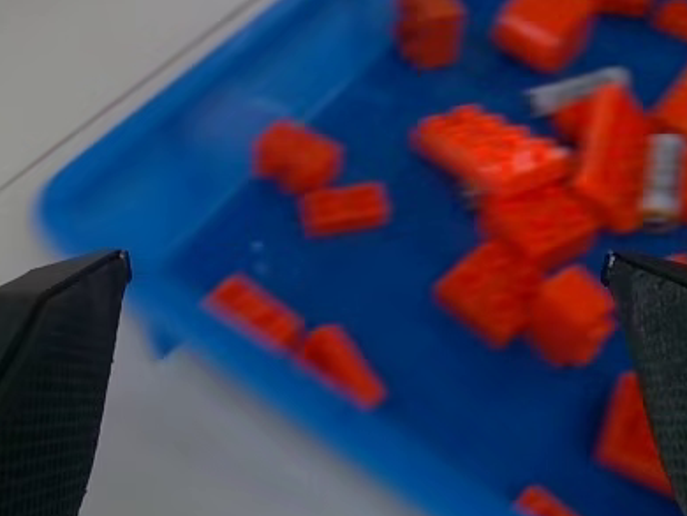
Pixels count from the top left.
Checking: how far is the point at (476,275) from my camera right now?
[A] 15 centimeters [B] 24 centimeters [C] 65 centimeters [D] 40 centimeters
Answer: [B]
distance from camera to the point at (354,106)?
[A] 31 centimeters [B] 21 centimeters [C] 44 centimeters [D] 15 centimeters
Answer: [A]
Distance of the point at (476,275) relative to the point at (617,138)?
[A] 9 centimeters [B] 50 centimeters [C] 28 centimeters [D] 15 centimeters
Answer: [A]
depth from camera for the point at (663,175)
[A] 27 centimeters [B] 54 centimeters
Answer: [A]
